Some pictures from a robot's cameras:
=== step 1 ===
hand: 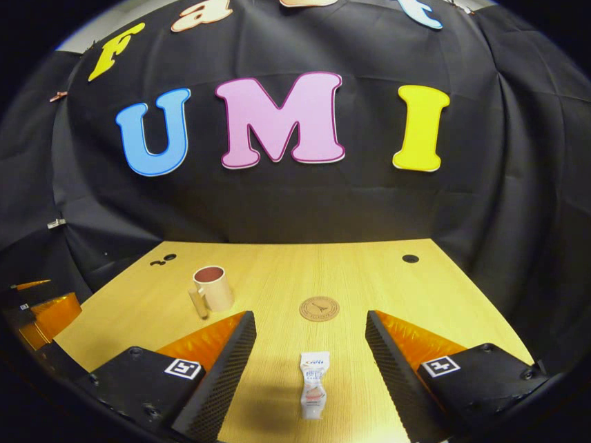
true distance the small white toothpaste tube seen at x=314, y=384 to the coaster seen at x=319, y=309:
21.6cm.
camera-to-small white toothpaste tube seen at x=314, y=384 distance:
25.8cm.
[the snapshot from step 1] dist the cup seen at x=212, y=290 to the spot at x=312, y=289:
24.5cm.
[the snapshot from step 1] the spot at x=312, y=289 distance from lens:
54.1cm.
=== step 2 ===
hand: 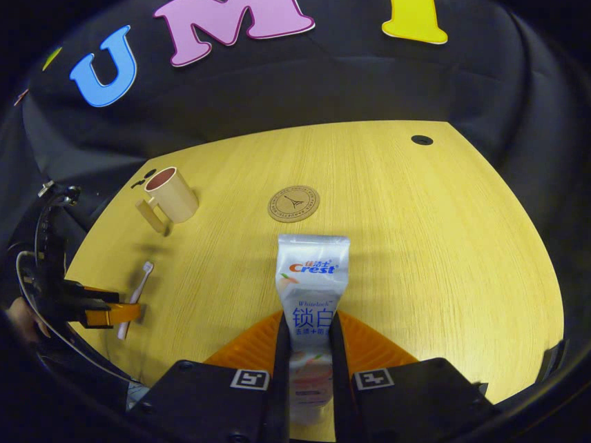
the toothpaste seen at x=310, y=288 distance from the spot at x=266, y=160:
46.7cm.
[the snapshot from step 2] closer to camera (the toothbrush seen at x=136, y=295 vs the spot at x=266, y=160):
The toothbrush seen at x=136, y=295.
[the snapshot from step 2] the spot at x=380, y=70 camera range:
40.0cm.
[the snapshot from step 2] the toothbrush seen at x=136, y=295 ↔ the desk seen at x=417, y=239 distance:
46.3cm.
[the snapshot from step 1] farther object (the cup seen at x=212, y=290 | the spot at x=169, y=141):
The spot at x=169, y=141.
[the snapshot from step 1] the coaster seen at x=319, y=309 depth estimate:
46.3cm.
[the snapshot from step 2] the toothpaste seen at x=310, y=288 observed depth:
11.5cm.
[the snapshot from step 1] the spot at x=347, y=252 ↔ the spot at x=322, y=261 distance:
10.1cm.
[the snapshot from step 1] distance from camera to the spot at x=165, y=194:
71.0cm.
